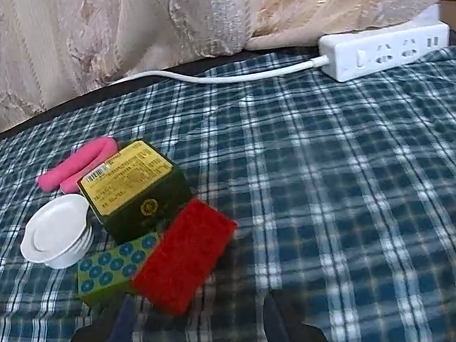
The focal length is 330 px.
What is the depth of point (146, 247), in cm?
20.0
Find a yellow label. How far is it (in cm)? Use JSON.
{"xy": [138, 166], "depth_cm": 23.2}
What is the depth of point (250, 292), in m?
0.18
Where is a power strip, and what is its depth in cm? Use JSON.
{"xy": [359, 53], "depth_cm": 27.4}
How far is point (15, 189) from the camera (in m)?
0.33
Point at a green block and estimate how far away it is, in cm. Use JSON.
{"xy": [108, 271], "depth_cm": 19.6}
